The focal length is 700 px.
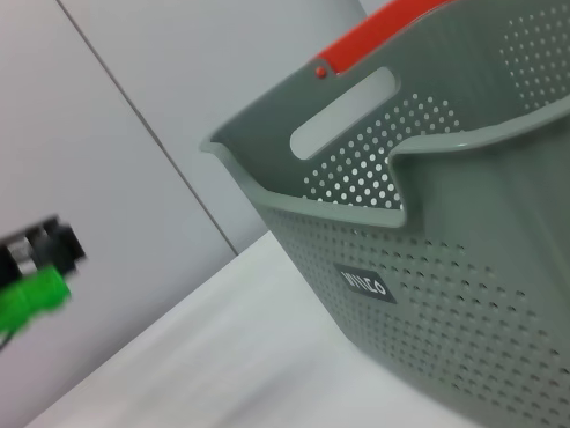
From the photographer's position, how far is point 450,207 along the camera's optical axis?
0.262 metres

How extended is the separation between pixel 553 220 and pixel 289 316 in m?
0.445

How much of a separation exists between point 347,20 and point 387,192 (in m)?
0.440

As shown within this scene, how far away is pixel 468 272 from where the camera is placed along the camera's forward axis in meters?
0.287

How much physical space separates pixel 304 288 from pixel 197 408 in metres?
0.154

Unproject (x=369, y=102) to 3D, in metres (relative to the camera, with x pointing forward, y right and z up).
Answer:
(0.985, 0.120, 0.159)

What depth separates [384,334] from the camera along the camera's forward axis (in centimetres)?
42.6

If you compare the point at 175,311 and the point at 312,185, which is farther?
the point at 175,311

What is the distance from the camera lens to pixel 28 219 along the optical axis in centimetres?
81.2

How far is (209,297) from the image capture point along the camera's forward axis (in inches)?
32.11

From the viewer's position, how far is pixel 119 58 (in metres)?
0.837

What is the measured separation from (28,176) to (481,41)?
20.59 inches

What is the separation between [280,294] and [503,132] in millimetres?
514

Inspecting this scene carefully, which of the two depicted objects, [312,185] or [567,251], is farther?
[312,185]

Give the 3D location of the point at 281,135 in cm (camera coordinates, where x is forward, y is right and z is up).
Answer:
(54.4, -0.3, 6.1)

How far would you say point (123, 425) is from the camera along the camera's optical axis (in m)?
0.666

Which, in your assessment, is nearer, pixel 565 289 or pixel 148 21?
pixel 565 289

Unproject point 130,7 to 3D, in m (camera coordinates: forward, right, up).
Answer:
(0.835, -0.182, 0.244)

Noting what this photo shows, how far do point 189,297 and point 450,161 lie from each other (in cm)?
65.1

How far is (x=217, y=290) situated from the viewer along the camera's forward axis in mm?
819

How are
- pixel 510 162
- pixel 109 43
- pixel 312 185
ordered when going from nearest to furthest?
pixel 510 162 < pixel 312 185 < pixel 109 43

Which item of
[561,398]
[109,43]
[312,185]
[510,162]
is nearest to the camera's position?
[510,162]

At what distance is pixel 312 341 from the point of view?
59.2 cm
